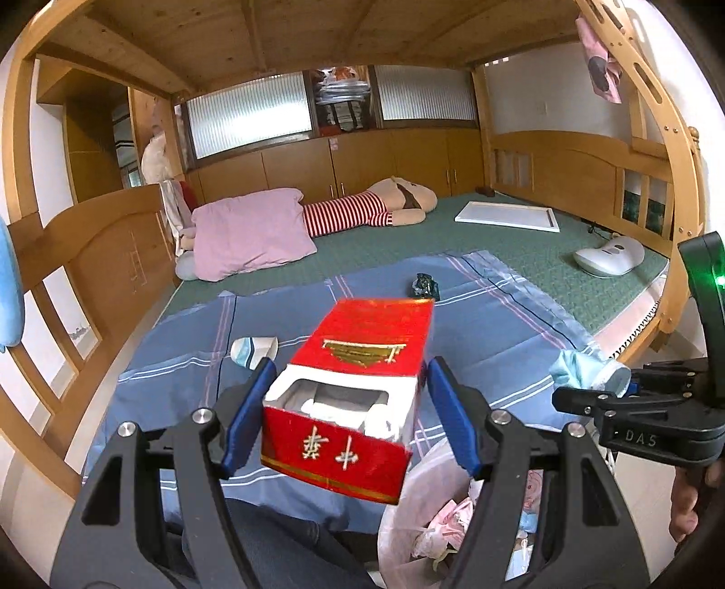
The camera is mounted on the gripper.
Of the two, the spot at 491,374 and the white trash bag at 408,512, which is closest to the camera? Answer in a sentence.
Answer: For the spot at 491,374 versus the white trash bag at 408,512, closer to the camera is the white trash bag at 408,512.
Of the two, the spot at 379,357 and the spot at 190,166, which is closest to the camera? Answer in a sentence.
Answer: For the spot at 379,357 versus the spot at 190,166, closer to the camera is the spot at 379,357.
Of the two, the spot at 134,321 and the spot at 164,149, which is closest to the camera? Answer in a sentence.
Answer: For the spot at 134,321 versus the spot at 164,149, closer to the camera is the spot at 134,321.
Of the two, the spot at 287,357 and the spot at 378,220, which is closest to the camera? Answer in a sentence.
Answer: For the spot at 287,357 versus the spot at 378,220, closer to the camera is the spot at 287,357.
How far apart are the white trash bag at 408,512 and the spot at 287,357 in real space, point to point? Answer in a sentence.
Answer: The white trash bag at 408,512 and the spot at 287,357 are 38.9 centimetres apart.
